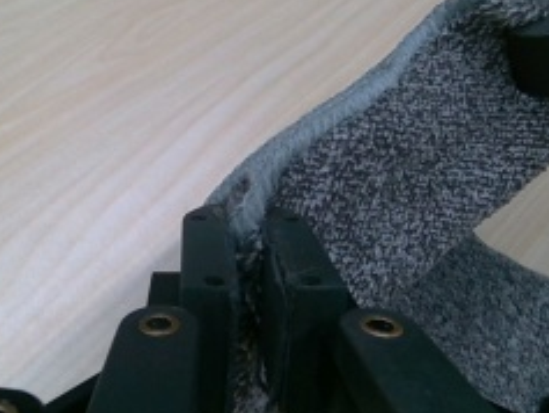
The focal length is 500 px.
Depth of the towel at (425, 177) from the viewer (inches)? I'd say 4.6 inches.
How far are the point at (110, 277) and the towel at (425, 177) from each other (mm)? Somewhere around 134 millimetres.
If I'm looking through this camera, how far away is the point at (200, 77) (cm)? About 27.2 centimetres from the camera.
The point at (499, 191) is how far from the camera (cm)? The point at (499, 191) sits about 12.9 centimetres away.
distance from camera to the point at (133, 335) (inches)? The depth is 2.6 inches.
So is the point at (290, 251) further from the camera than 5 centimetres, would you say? Yes
